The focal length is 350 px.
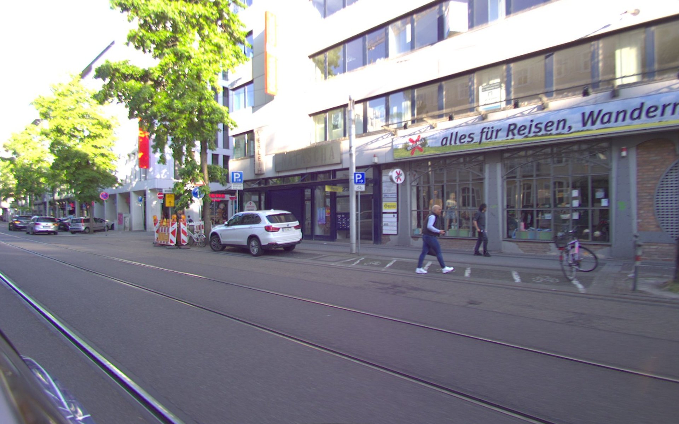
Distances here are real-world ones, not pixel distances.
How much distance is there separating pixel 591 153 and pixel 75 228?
128 ft

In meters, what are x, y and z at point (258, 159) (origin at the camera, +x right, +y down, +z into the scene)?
(-4.57, -2.98, 21.22)

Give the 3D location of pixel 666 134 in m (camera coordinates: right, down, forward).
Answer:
(9.34, -2.10, 9.92)

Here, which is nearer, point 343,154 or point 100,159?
point 343,154

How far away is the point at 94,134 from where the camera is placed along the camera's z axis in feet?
102

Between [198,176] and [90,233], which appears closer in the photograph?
[198,176]

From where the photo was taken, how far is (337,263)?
37.4ft

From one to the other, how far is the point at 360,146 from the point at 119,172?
106ft

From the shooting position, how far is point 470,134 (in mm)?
12938

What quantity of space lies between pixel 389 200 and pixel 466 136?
440cm

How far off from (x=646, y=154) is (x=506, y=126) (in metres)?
3.89

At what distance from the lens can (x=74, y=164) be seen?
30312 mm

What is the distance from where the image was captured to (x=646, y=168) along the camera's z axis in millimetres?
10245

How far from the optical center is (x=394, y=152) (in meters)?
15.2

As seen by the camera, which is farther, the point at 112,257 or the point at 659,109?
the point at 112,257

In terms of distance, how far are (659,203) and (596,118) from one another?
2934 mm

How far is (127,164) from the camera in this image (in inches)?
1406

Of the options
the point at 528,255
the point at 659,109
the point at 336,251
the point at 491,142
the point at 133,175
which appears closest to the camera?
the point at 659,109

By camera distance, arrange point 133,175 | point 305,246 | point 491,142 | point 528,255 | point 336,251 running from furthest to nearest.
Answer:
point 133,175 → point 305,246 → point 336,251 → point 491,142 → point 528,255

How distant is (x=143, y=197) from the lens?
35467mm

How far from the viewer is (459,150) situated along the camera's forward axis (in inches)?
523

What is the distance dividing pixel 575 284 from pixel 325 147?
12.6m

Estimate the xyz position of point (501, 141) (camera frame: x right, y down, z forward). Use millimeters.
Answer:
(5823, -2360, 12307)
